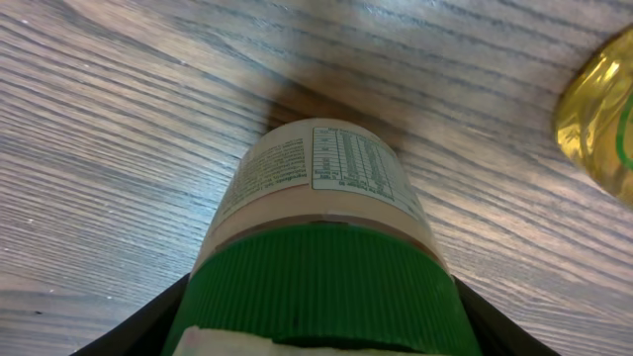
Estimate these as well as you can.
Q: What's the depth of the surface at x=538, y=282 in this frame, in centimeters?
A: About 17.4 centimeters
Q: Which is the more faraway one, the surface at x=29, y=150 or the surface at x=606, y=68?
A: The surface at x=29, y=150
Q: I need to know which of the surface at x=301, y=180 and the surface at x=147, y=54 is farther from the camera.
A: The surface at x=147, y=54
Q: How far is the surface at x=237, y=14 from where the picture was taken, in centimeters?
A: About 11.6 centimeters
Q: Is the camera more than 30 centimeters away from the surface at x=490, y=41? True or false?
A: False
